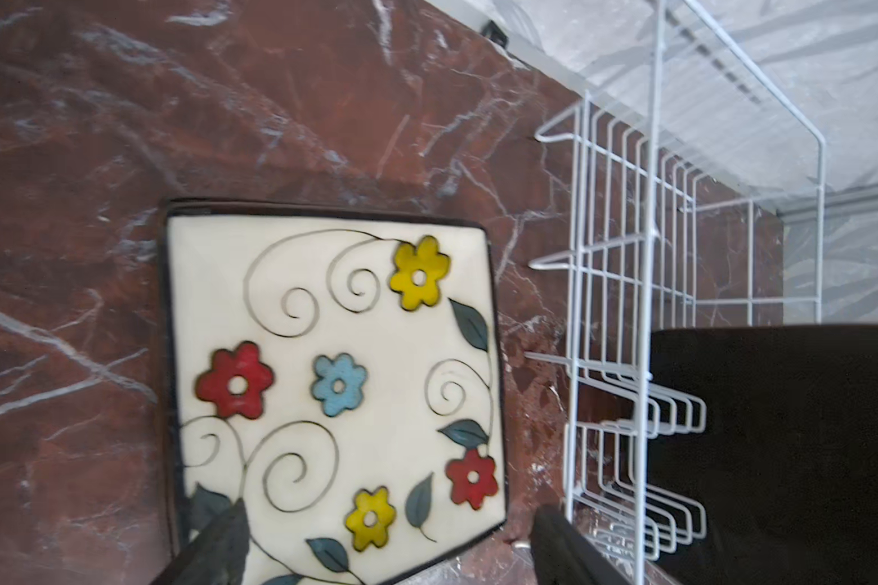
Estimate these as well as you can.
- required lateral move for the square flower plate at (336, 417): Left.
- forward reach from the fingertips to the square flower plate: 0.118 m.
